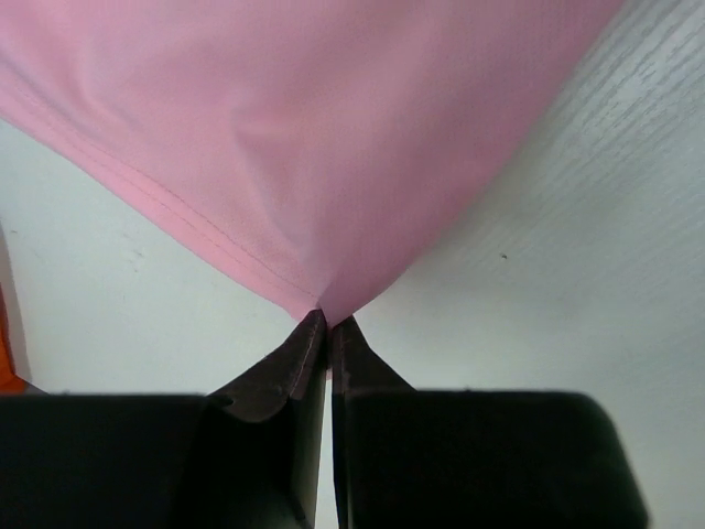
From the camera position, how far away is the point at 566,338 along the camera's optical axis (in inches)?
6.17

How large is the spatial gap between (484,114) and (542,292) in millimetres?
66

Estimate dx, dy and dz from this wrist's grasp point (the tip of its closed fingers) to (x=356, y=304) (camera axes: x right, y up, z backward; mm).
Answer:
(8, 5, -6)

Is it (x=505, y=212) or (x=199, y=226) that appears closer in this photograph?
(x=505, y=212)

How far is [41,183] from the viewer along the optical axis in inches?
7.82

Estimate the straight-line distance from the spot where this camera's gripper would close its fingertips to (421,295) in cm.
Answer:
3.8

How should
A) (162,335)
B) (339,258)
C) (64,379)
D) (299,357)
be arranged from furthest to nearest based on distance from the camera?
(64,379), (162,335), (339,258), (299,357)

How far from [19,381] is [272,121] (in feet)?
1.204

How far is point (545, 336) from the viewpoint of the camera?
15.9 centimetres

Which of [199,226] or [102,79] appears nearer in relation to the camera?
[102,79]

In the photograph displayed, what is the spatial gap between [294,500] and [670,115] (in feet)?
0.401

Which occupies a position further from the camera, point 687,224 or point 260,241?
point 260,241

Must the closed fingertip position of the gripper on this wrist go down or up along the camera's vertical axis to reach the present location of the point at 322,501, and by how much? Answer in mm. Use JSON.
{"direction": "down", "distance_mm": 44}

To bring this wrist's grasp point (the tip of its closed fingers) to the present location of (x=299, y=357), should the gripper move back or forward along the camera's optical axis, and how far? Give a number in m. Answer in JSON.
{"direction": "back", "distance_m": 0.049}

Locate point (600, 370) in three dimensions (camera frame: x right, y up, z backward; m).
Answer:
(0.095, -0.037, -0.160)

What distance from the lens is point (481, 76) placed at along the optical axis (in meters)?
0.111

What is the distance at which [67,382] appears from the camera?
33.6 centimetres

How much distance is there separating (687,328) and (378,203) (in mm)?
109

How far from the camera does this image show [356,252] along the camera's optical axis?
15.4cm

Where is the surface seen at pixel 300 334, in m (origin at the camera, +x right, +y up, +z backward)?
(-0.013, -0.017, -0.119)

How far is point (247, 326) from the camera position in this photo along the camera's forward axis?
21.4cm

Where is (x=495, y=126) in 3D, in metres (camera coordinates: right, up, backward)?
(0.041, 0.040, -0.119)

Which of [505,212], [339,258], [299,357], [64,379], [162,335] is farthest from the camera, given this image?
[64,379]

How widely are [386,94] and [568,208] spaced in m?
0.064

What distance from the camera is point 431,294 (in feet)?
0.540

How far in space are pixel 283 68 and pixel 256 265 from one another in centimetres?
8.0

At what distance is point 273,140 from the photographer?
0.143m
